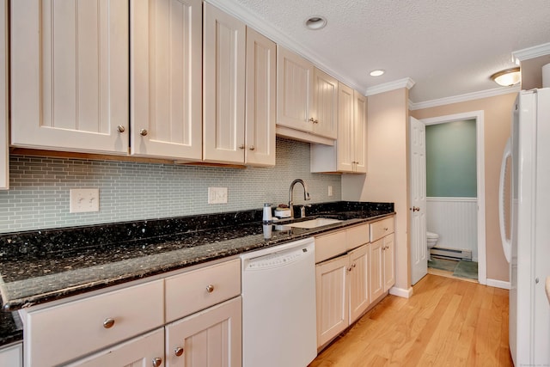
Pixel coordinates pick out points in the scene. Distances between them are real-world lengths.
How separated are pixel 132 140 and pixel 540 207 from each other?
219 cm

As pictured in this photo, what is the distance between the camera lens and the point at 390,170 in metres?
3.00

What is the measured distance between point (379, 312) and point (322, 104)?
1.98 m

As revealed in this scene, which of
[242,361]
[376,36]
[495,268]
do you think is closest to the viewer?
[242,361]

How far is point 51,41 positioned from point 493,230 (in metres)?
4.06

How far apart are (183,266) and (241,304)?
1.28 feet

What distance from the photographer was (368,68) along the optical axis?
2600mm

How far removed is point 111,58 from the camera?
44.4 inches

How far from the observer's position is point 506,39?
208 centimetres

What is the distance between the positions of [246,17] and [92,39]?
0.98m

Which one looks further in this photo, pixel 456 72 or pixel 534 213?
pixel 456 72

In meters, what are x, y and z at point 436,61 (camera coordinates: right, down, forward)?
(1.44, -1.09, 2.45)

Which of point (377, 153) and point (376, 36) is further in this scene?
point (377, 153)

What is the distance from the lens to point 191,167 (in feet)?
5.78

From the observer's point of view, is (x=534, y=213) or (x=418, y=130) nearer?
(x=534, y=213)

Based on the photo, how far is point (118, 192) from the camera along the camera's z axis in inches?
55.9

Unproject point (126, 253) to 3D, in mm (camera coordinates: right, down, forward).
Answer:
(-633, 297, 1174)

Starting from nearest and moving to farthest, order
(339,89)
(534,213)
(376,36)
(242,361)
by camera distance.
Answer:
1. (242,361)
2. (534,213)
3. (376,36)
4. (339,89)

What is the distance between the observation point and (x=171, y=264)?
1019 millimetres

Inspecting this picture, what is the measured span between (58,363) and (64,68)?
0.98m

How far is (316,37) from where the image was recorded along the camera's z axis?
206 centimetres

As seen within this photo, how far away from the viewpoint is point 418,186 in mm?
3301

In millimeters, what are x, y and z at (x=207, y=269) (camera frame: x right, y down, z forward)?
(-280, 357, 1141)
